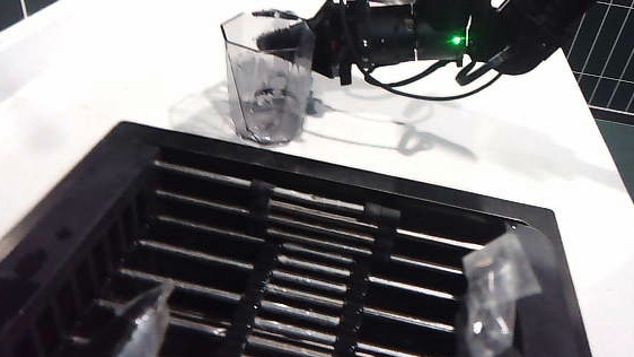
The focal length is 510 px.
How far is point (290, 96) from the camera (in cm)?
45.7
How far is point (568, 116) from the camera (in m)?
0.59
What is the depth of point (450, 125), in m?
0.55
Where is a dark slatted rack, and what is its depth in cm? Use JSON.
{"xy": [304, 283], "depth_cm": 42.9}
